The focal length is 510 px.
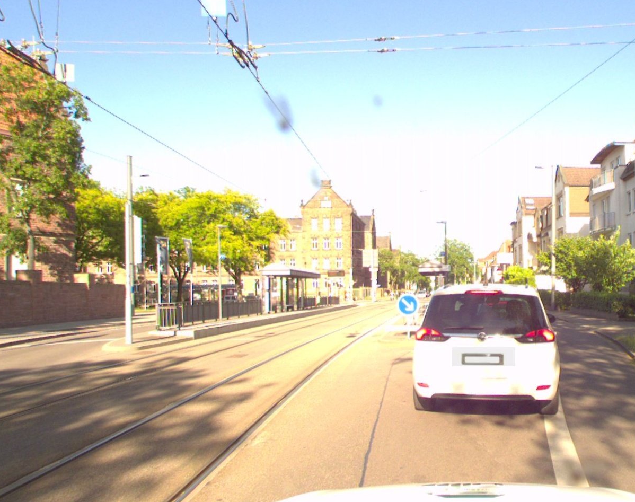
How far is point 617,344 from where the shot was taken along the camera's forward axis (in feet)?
41.9

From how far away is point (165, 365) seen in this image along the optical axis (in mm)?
12635

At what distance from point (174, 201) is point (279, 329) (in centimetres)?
4051

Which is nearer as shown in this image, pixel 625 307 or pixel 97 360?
pixel 97 360

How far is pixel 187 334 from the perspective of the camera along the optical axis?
19.2m

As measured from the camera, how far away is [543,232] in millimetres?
57748

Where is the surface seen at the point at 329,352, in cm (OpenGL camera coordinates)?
(42, -258, -1340)

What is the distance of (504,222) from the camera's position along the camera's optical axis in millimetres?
56218

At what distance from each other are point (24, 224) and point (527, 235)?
50.5 metres

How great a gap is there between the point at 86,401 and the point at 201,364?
364 centimetres

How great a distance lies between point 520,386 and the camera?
531cm

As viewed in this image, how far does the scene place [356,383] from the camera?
8563mm

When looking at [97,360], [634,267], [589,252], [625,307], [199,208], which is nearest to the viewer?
[97,360]

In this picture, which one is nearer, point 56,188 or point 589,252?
point 589,252

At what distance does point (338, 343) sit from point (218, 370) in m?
5.22

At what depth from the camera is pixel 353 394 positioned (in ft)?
25.2

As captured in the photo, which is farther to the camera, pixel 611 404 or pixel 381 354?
pixel 381 354

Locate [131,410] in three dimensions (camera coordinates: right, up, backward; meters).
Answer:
(-2.35, -2.14, -7.69)

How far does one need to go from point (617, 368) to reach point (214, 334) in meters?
15.2

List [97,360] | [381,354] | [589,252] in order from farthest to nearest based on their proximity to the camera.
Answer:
[589,252] → [97,360] → [381,354]

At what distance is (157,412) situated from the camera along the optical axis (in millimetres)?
7544

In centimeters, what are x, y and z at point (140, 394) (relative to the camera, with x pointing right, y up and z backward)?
(-258, -223, -887)

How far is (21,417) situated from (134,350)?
320 inches
